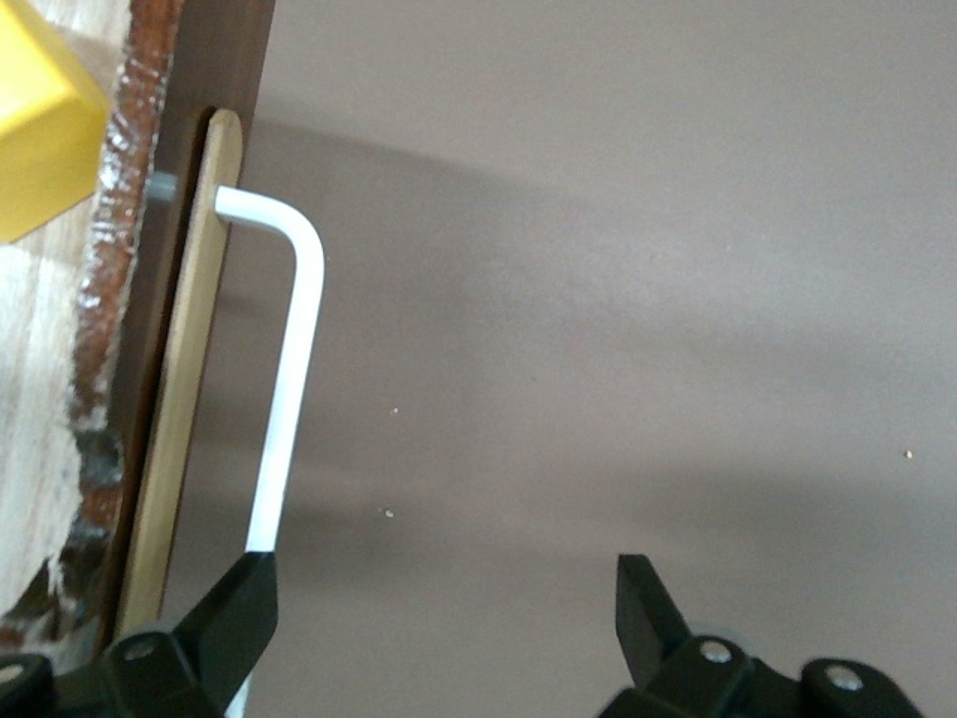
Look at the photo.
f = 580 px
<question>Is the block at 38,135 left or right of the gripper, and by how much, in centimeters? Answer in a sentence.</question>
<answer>The left/right gap between the gripper fingers and the block at 38,135 measures 9.5 cm left.</answer>
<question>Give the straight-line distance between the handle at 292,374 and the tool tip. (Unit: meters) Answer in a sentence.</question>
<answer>The gap between the jaw tips and the handle at 292,374 is about 0.073 m.</answer>
